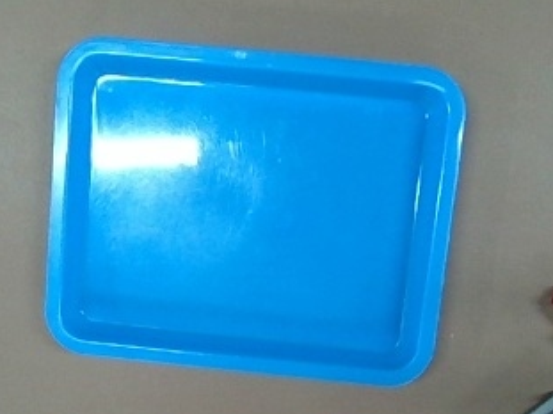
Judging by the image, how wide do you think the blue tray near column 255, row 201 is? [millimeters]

I'd say 330 millimeters.

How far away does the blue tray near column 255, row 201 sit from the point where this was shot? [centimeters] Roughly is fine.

Maybe 60 centimeters.

